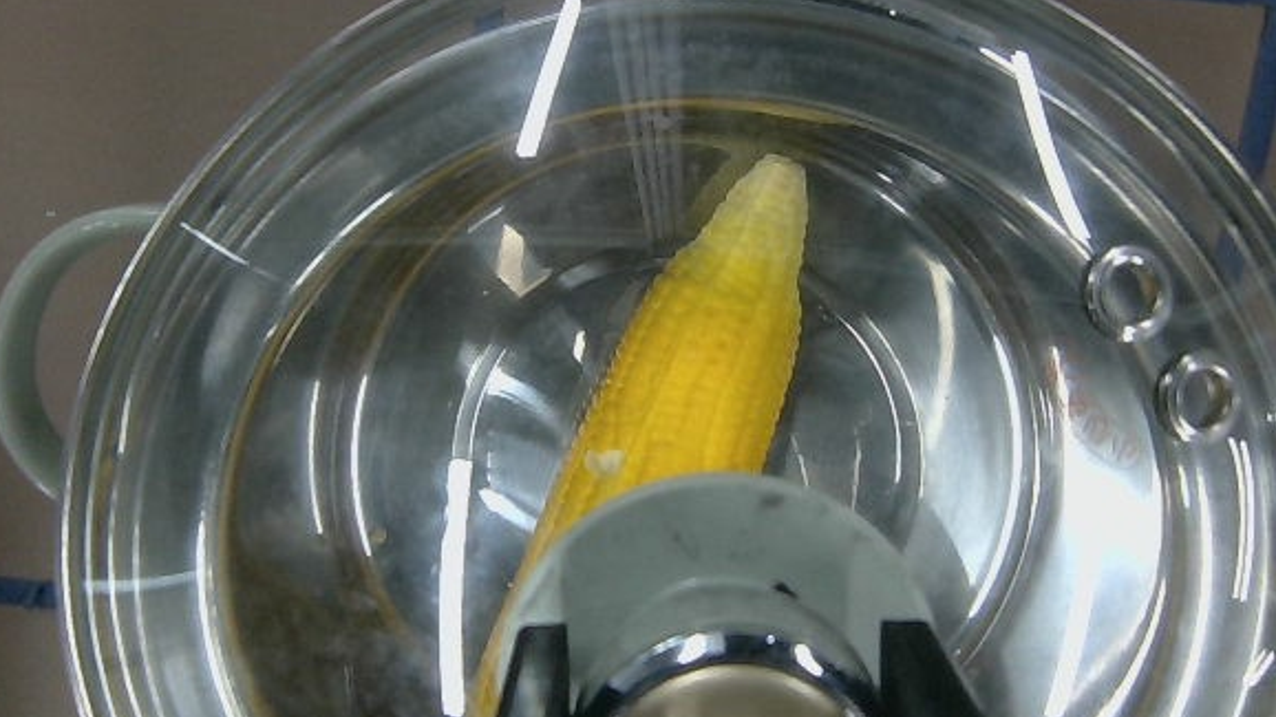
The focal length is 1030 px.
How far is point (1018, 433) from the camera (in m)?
0.276
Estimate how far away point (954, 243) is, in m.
0.257
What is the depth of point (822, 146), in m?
0.230
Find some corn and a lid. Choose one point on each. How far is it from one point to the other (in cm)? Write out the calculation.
Corn: pixel (689, 398), depth ≈ 24.3 cm
Lid: pixel (1003, 413), depth ≈ 27.8 cm
Offset in the image plane ≈ 8.7 cm
Depth offset = 27.8 − 24.3 = 3.5 cm
Total distance = √(offset in the image plane² + depth offset²) = √(8.7² + 3.5²) = 9.4 cm
